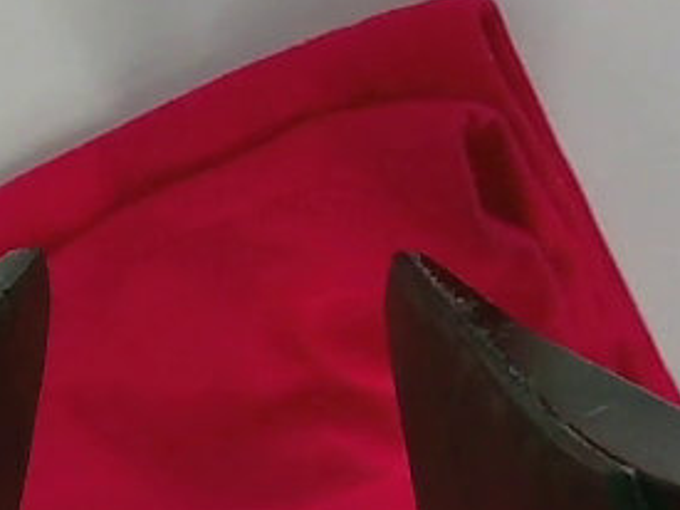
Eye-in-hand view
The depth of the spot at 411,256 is 0.144 metres.
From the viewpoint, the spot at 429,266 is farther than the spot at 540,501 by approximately 0.056 metres.
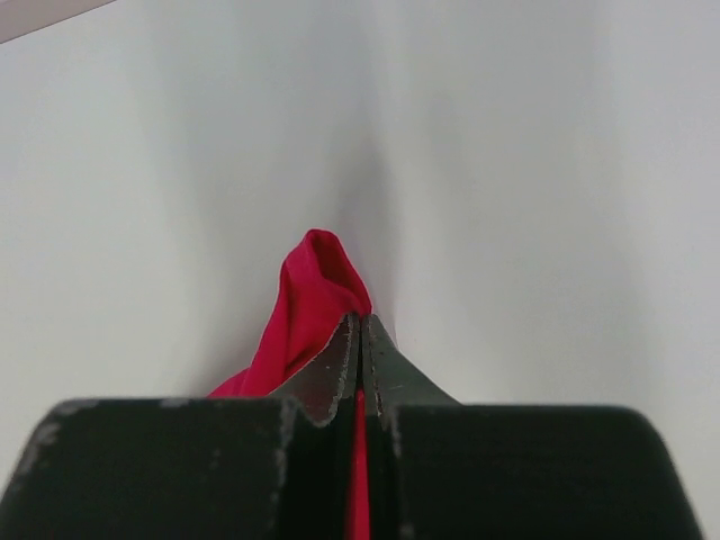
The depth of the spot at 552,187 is 0.209 metres.
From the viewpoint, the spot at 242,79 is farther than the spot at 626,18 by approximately 0.031 metres.
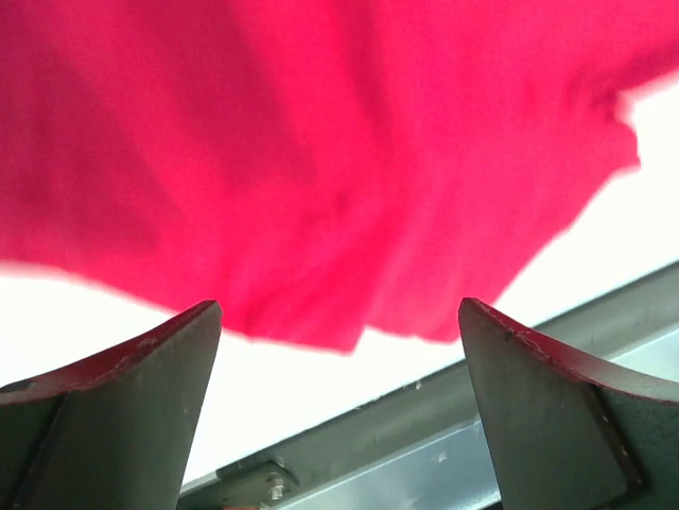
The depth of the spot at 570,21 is 0.153 metres.
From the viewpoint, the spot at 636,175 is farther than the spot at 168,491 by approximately 0.127 metres.
